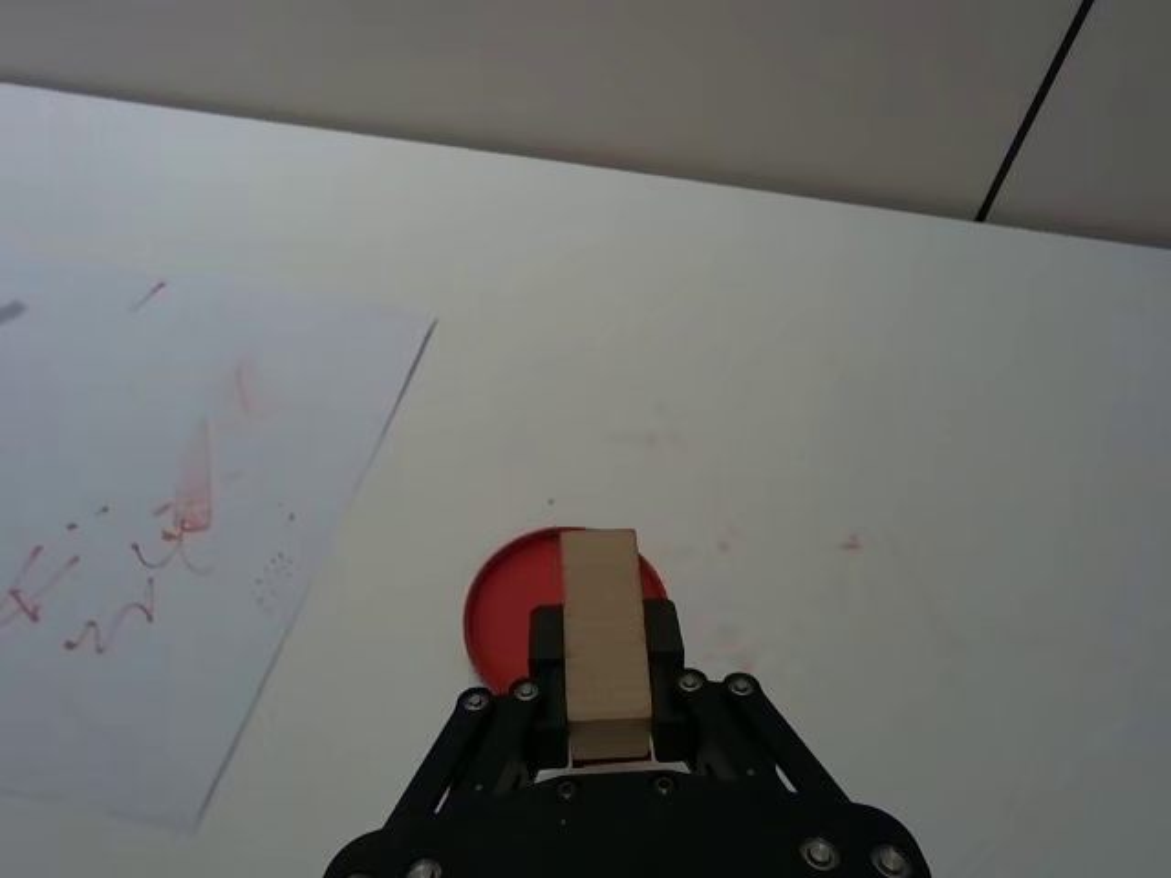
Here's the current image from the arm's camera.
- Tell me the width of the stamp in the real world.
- 1.7 centimetres
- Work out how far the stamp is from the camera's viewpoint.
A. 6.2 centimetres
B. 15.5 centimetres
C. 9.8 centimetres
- B. 15.5 centimetres
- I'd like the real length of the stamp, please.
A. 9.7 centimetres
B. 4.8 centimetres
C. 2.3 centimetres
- B. 4.8 centimetres
